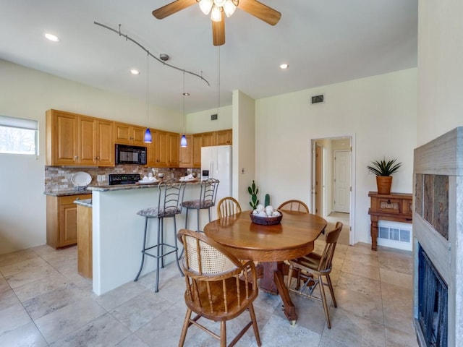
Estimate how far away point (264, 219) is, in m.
2.014
